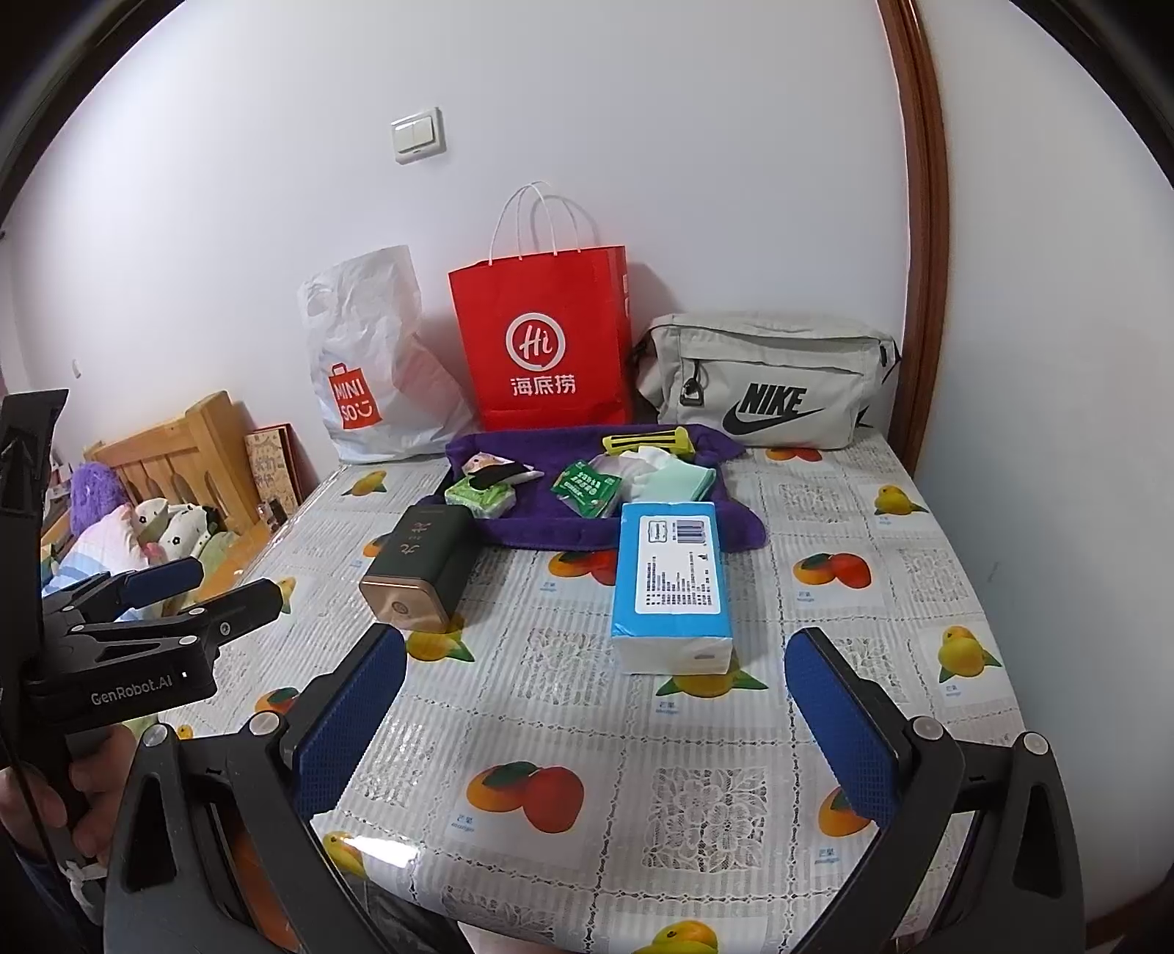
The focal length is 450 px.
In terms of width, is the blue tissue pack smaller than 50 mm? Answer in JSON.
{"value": false}
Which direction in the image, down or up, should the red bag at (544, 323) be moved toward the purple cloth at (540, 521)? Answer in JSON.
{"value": "down"}
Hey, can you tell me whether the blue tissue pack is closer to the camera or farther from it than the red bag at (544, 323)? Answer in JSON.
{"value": "closer"}
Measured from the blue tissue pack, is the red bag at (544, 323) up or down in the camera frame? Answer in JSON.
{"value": "up"}
